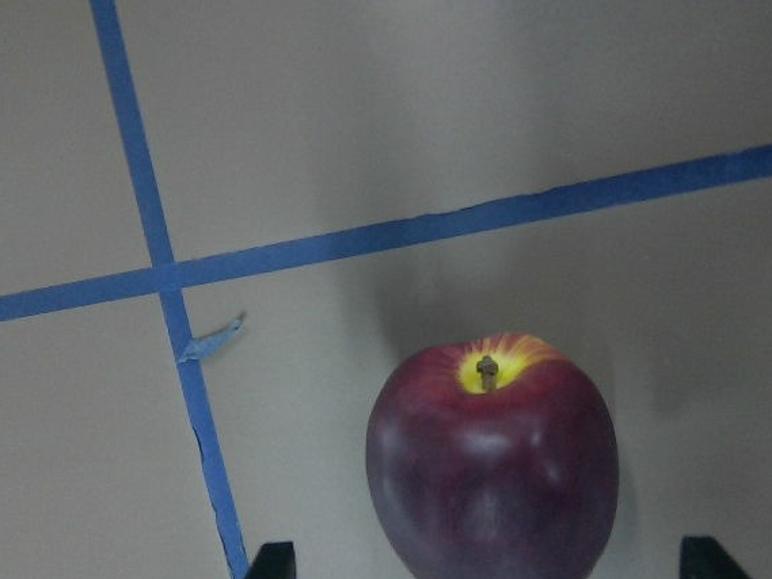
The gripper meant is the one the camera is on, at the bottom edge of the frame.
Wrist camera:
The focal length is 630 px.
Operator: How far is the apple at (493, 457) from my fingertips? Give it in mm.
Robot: ~25 millimetres
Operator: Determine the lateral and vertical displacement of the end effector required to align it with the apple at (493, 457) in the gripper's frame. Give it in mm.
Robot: 3 millimetres to the right and 21 millimetres up
